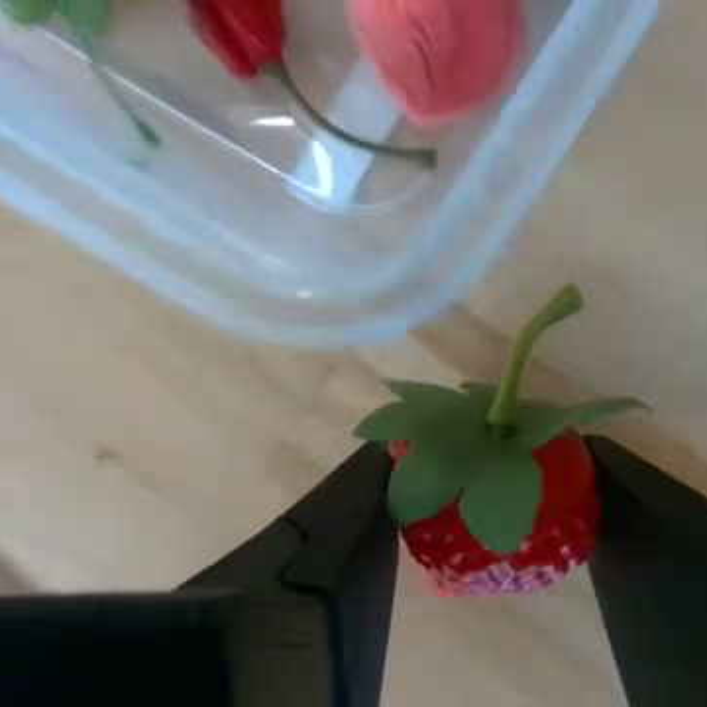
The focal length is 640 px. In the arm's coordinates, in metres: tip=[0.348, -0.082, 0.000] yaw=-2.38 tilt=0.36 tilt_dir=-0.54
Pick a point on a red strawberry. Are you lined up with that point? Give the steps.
Red strawberry: pixel (501, 515)
Where the gripper would land: (501, 470)
Offset right in the image ≈ 0.000 m
Offset up in the image ≈ -0.001 m
Image right, in the arm's axes = (cos(yaw), sin(yaw)) = (cos(-2.38), sin(-2.38)) = (-0.724, -0.690)
Image up, in the arm's axes = (-sin(yaw), cos(yaw)) = (0.690, -0.724)
Move = offset right · image right + offset up · image up = 0.000 · (-0.724, -0.690) + (-0.001) · (0.690, -0.724) = (-0.001, 0.001) m
Target = tip + move = (0.348, -0.082) + (-0.001, 0.001) = (0.347, -0.081) m
Distance to move = √((-0.001)² + 0.001²) = 0.001 m
Lined up (within 0.02 m)? 0.001 < 0.02, so yes
